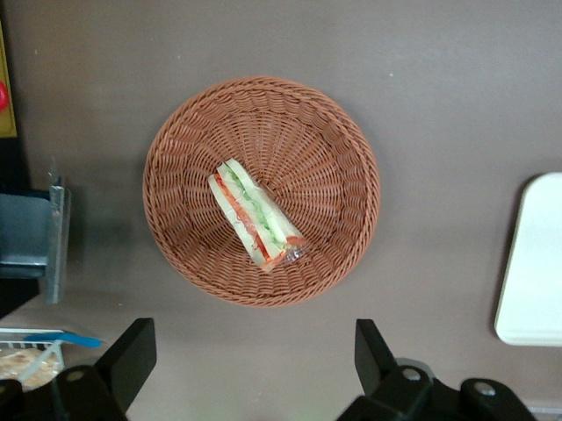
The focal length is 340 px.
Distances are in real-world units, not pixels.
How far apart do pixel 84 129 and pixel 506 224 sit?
0.593 metres

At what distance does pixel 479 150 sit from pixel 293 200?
25.3cm

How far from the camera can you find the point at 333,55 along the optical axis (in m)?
0.418

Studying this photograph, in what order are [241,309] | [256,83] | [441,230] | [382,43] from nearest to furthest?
1. [256,83]
2. [382,43]
3. [441,230]
4. [241,309]

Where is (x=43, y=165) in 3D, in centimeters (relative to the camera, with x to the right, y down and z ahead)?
(-33.4, -6.9, 47.1)

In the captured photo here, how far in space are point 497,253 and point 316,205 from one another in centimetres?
27.4

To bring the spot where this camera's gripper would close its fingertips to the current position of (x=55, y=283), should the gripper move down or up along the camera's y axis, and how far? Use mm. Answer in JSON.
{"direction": "down", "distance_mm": 33}

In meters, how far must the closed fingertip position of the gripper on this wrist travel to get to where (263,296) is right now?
0.307

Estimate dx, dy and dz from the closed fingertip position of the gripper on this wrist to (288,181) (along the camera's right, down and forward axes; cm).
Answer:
(1.9, -9.7, 28.3)

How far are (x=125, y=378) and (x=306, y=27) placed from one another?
0.415 metres

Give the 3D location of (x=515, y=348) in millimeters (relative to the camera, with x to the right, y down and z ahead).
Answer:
(365, 211, 534)

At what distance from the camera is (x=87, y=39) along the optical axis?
0.422m

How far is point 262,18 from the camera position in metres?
0.408

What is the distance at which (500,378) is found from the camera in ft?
1.808

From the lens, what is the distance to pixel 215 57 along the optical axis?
42.3 cm

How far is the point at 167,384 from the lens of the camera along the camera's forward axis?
57.9cm

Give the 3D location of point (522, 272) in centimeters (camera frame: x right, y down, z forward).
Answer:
(34.6, 8.3, 49.0)

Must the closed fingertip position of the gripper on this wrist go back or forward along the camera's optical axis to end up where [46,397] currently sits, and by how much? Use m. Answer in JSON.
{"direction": "back", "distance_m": 0.064}

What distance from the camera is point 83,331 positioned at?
0.552 meters

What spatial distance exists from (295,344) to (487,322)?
300 millimetres

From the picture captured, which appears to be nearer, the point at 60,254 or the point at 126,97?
the point at 60,254

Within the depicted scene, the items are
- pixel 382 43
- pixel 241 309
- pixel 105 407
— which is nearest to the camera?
pixel 105 407

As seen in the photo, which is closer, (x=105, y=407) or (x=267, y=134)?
(x=105, y=407)

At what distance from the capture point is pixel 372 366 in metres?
0.117

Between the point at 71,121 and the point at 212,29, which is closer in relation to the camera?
the point at 212,29

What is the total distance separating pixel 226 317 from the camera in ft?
1.756

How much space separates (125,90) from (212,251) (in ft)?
0.793
